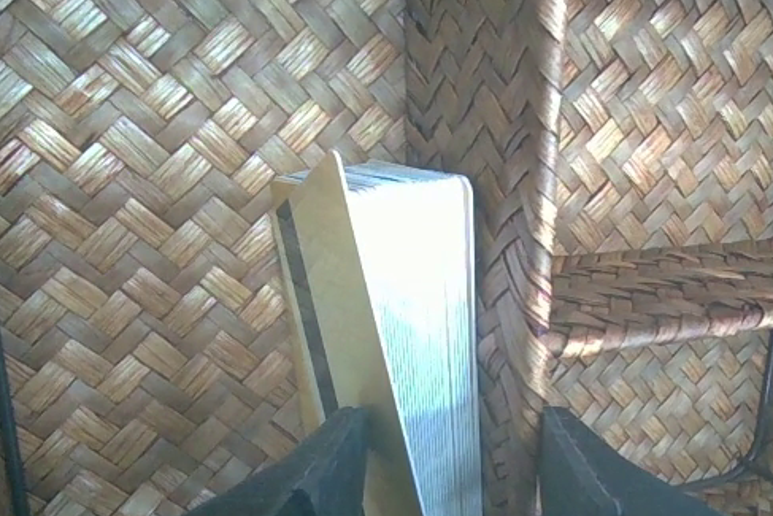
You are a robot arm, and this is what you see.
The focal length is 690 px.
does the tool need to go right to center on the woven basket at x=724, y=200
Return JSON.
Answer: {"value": true}
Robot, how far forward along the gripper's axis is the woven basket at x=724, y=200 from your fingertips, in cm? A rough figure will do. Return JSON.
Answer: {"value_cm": 11}
